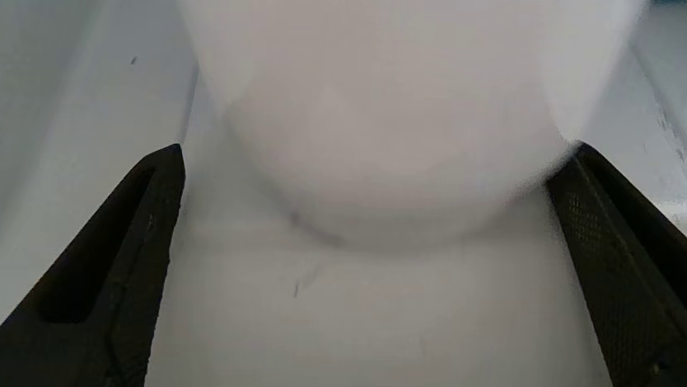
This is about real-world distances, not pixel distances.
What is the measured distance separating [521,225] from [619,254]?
0.098 feet

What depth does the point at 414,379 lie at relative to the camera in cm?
10.6

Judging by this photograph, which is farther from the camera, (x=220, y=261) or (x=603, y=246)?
(x=220, y=261)

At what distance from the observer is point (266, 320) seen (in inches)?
4.51

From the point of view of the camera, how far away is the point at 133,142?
145 mm

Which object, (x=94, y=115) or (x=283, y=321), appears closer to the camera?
(x=283, y=321)

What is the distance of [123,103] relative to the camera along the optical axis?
154 millimetres

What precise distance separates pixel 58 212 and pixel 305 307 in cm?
6.8

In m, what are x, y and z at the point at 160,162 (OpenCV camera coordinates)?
(-0.037, -0.006, 0.105)

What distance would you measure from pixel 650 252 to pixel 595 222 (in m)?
0.01

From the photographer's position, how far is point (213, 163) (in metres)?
0.14

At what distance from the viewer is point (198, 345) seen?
0.11 metres

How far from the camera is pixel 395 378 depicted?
0.349ft

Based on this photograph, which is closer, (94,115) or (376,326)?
(376,326)

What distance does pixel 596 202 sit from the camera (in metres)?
0.10

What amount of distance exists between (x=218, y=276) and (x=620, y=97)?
0.373 ft

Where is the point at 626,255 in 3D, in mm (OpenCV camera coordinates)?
(45, 10, 86)
